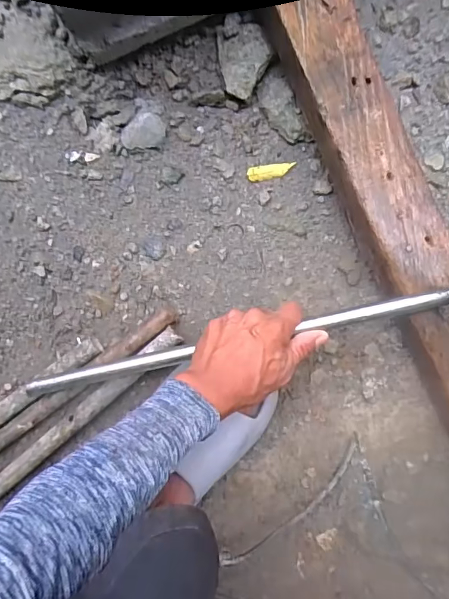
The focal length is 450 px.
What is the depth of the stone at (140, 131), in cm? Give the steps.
Edges: (121, 133), (165, 133)
True size ≈ 5.1 cm
Size in pixels = 165 - 121 = 44 px
Depth = focal length × true size / size in pixels = 450 × 5.1 / 44 = 52.2 cm
